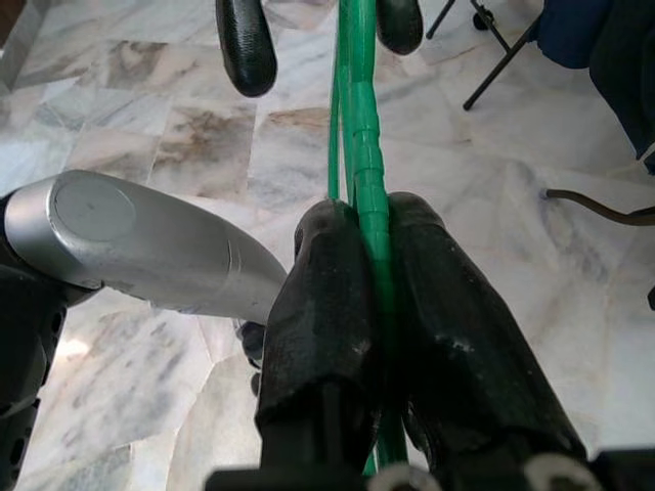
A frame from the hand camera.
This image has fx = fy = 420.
which is deeper the surface at column 243, row 238 or the surface at column 291, row 95
Reply in plain English.
Answer: The surface at column 291, row 95 is more distant.
How far is the surface at column 630, row 348 from me, looking through this camera, in millimeters? Reply in plain English.
Answer: 848mm from the camera.
From the camera, how far is the surface at column 191, row 437, in millimeters? Reply in plain English.
Answer: Estimated at 793mm.
Say the depth of the surface at column 250, row 160. Use millimeters. Reply in plain English.
Answer: It's about 1079mm away.
How far does the camera sit from the surface at column 184, row 270, in millimeters? Reply in plain English.
Answer: 302mm, roughly.
Quick sanity check: the surface at column 179, row 213 more than 600mm out from the camera? Yes or no?
Answer: No.
